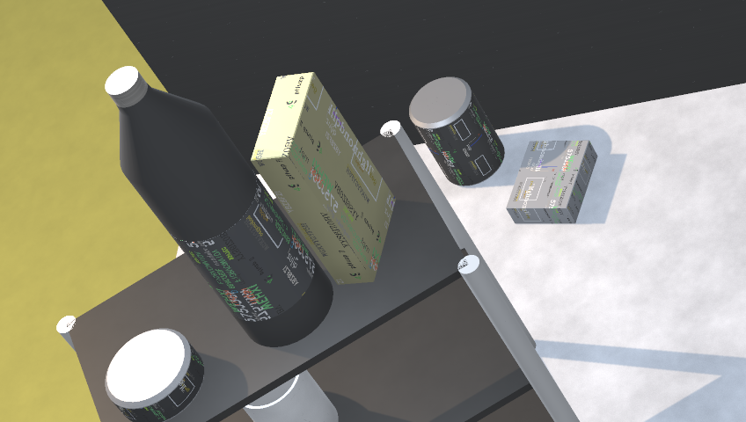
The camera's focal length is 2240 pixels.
* **viewer distance to the box seen at (552, 182):** 2.42 m
* **viewer distance to the can seen at (155, 376):** 1.96 m
* **viewer distance to the bottle seen at (218, 212):** 1.84 m
* **viewer distance to the spot at pixel (610, 67):** 2.57 m
* **viewer distance to the spot at pixel (571, 198):** 2.40 m
* **viewer distance to the spot at pixel (444, 144):** 2.45 m
